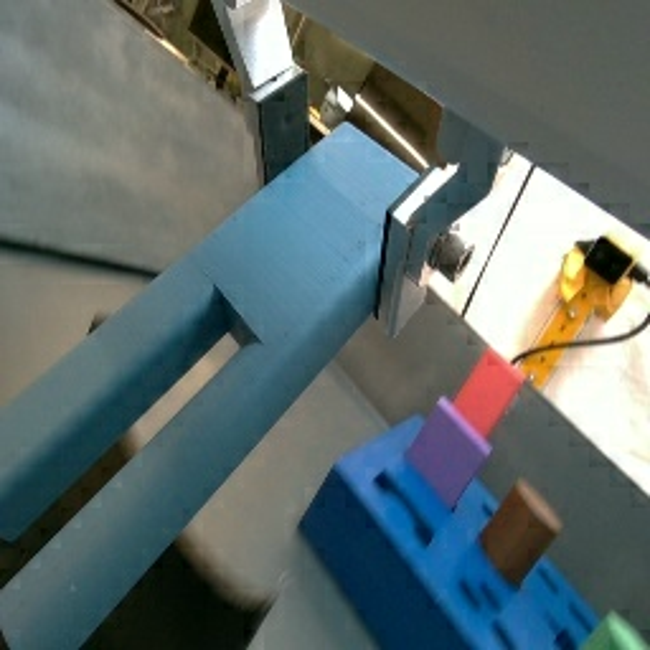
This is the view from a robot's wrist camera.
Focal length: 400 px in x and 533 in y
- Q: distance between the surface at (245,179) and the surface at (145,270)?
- Somewhere around 21 centimeters.
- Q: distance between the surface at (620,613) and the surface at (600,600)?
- Somewhere around 2 centimeters.
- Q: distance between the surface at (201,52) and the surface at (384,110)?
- Somewhere around 188 centimeters.
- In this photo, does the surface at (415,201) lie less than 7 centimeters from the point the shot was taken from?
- no
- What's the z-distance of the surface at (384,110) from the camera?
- 338 centimeters, roughly.
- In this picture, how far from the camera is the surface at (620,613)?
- That's 42 centimeters.
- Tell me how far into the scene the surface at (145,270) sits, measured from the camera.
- Approximately 40 centimeters.
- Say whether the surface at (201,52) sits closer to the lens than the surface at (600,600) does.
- no
